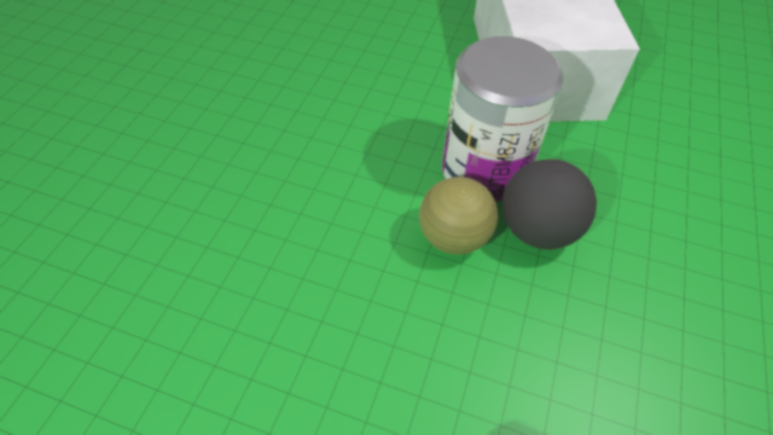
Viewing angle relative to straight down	36°
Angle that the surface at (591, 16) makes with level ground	0°
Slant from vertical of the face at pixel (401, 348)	90°
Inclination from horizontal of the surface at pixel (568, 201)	34°
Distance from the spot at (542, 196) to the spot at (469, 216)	0.052 metres
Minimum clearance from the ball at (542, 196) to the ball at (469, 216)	0.006 metres
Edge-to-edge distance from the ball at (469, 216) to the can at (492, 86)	0.011 metres
